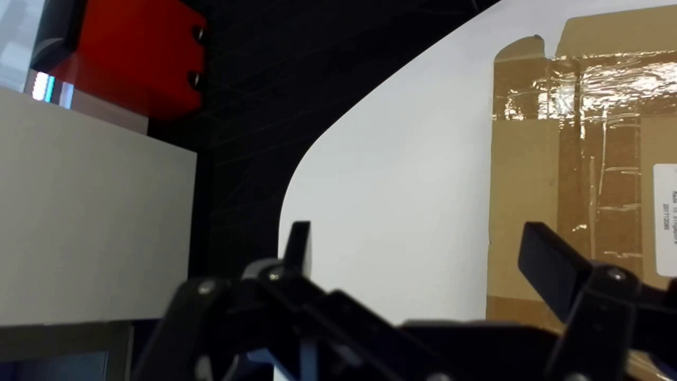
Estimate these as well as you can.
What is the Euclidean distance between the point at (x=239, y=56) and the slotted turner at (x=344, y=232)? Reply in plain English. I can't see the slotted turner here.
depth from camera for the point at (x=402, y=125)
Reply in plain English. The point at (x=402, y=125) appears at a camera distance of 445 mm.
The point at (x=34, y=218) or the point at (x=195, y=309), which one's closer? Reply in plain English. Of the two, the point at (x=195, y=309) and the point at (x=34, y=218), the one nearest the camera is the point at (x=195, y=309).
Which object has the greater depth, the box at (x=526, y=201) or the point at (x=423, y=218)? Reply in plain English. Of the box at (x=526, y=201) and the point at (x=423, y=218), the more remote from the camera is the point at (x=423, y=218).
